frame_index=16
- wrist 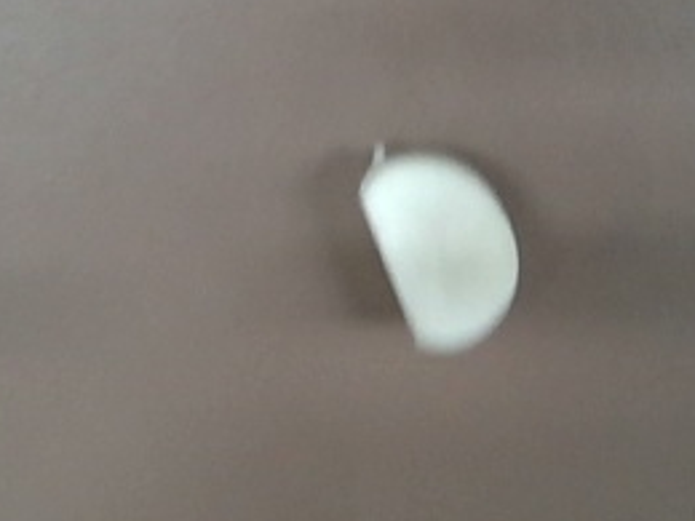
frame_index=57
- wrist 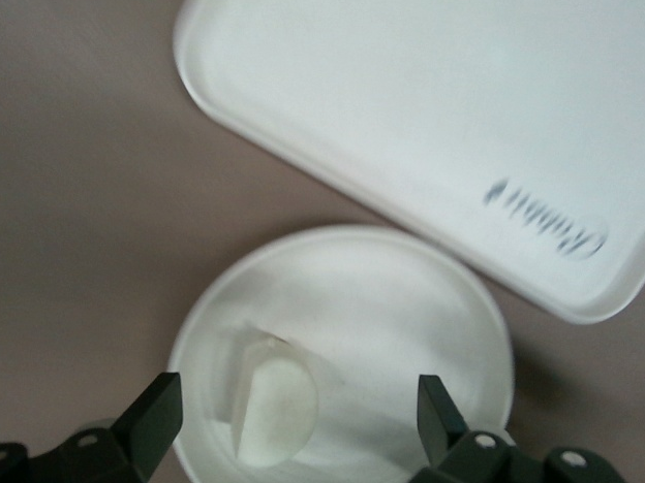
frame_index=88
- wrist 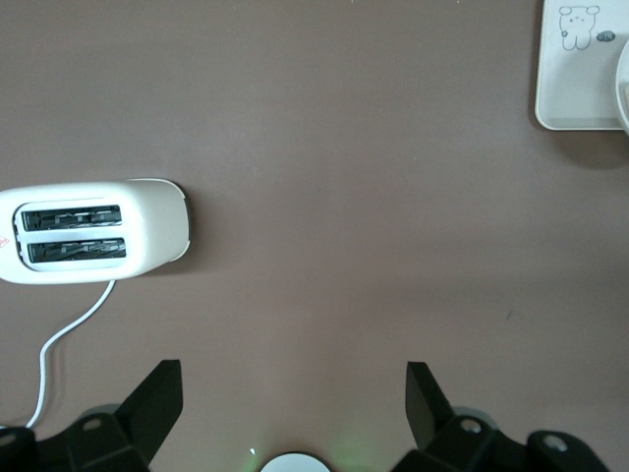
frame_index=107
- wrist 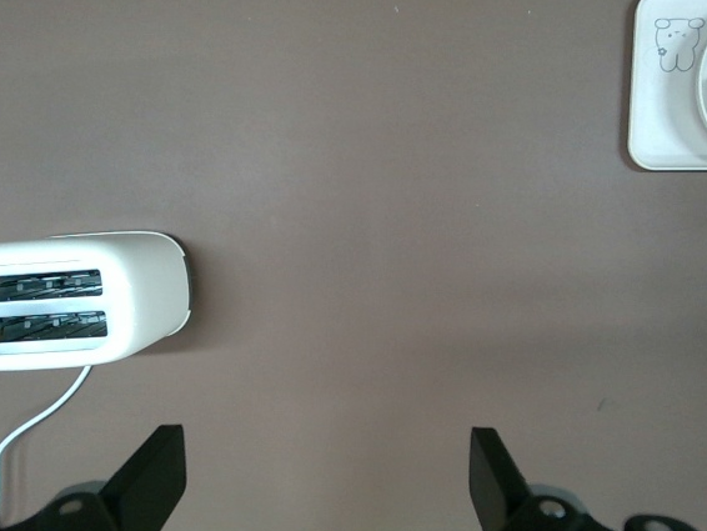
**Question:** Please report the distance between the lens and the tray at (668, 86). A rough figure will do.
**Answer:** Approx. 60 cm

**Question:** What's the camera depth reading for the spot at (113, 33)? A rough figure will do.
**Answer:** Approx. 60 cm

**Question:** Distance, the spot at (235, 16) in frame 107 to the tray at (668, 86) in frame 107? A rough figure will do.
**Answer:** Approx. 55 cm

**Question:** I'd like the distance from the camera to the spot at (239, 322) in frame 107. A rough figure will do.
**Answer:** Approx. 63 cm

